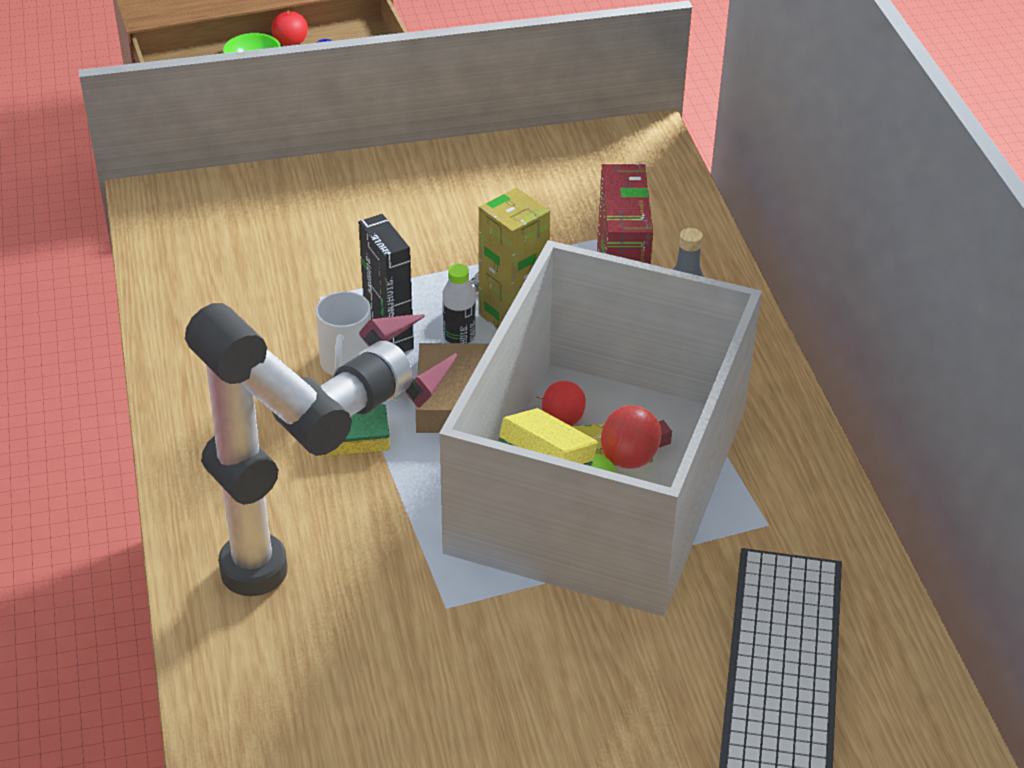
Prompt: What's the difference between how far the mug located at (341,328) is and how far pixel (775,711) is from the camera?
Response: 0.37 meters farther.

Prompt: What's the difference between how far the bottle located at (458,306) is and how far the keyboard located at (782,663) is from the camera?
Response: 0.37 meters farther.

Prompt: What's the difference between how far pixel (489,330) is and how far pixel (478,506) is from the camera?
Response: 0.41 meters farther.

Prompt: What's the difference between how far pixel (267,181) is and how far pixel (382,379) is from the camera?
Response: 0.75 meters farther.

